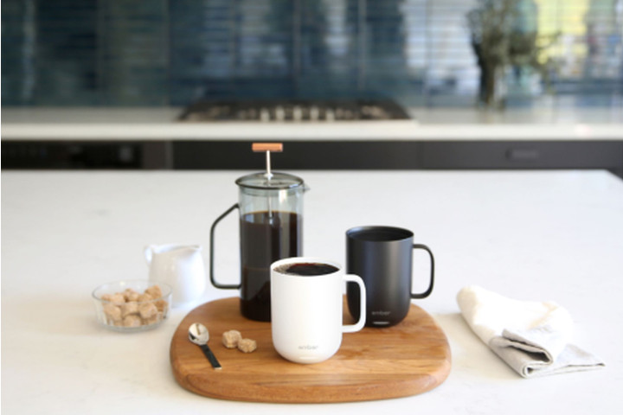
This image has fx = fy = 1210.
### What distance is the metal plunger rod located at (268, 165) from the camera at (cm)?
144 centimeters.

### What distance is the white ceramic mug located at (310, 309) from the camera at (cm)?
130 centimeters.

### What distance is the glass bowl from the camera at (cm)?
144 centimeters.

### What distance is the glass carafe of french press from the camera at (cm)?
144 centimeters.

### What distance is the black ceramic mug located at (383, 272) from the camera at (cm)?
142 centimeters.

